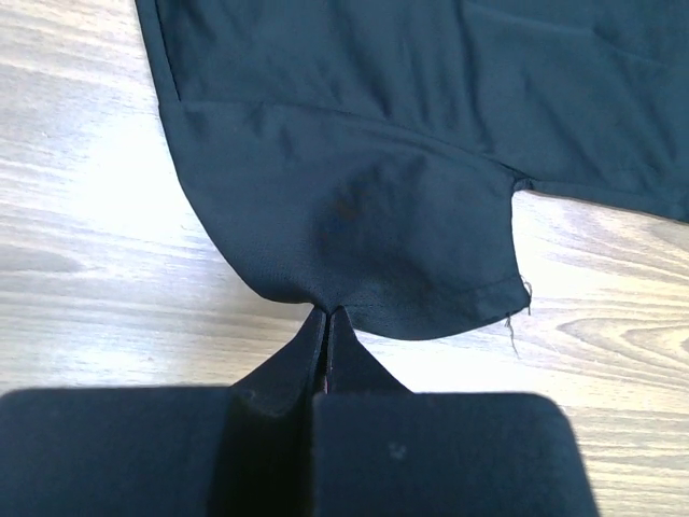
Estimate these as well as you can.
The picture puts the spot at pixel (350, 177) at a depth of 20.8 cm.
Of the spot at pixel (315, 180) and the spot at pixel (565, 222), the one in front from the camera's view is the spot at pixel (315, 180).
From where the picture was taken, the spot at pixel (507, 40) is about 22.5 cm away.
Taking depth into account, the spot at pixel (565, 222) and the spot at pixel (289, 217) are 15.7 cm apart.
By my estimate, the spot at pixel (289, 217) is 20.1 cm from the camera.
